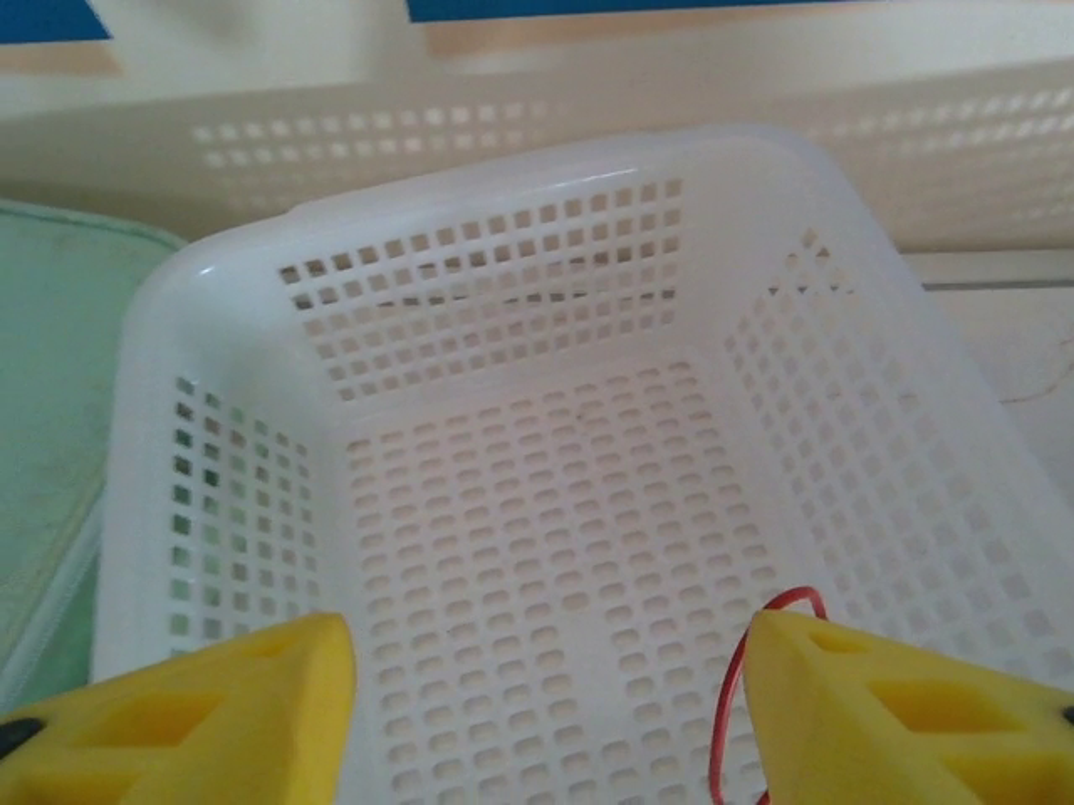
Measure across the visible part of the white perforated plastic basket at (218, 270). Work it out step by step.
Real size ≈ 27.5 cm
Edges: (109, 466), (1039, 466)
Apparent size = 1039 - 109 = 930 px
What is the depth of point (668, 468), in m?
0.295
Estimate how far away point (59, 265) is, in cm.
26.0
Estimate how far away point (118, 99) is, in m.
0.291
